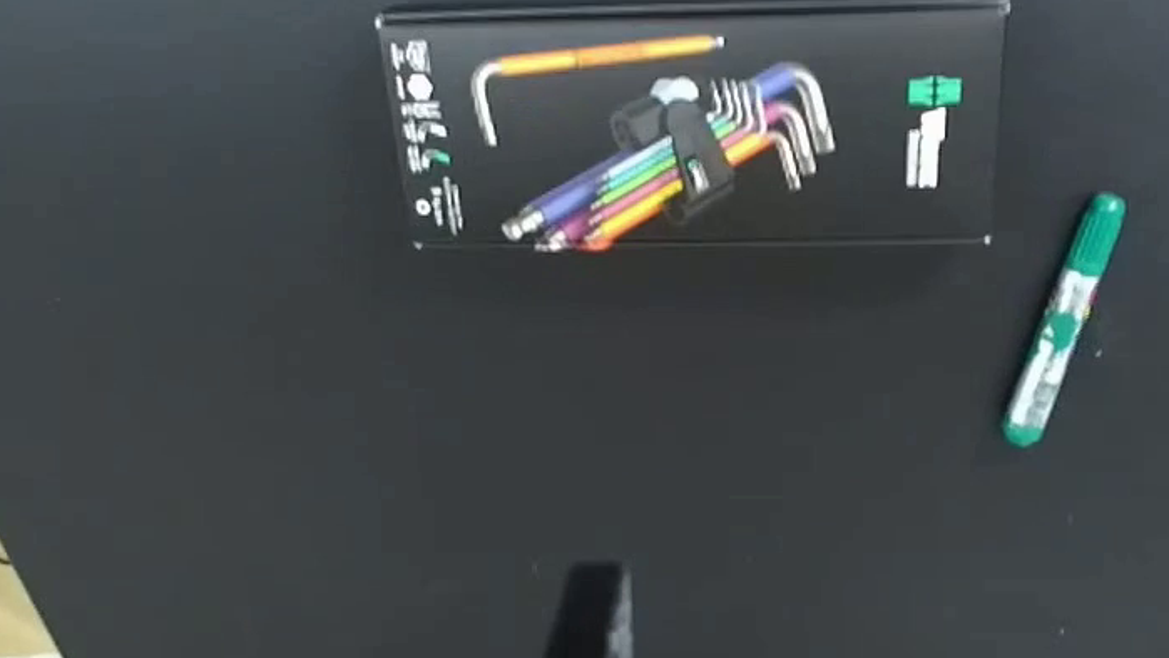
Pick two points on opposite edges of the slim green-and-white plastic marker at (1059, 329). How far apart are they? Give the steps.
Physical span ≈ 12.0 cm
Edge pixels: (1015, 446), (1111, 194)
Span in the image = √((1111 - 1015)² + (446 - 194)²) = 270 px
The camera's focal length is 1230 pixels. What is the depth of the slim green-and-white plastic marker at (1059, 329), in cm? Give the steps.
Distance = focal length × physical span / span in the image = 1230 × 12.0 / 270 = 54.7 cm
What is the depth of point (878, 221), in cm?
50.3
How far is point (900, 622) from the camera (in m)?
0.643
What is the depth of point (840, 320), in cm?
56.1
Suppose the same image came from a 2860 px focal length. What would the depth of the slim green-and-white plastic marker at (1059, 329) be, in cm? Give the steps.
Distance = focal length × physical span / span in the image = 2860 × 12.0 / 270 = 127.1 cm
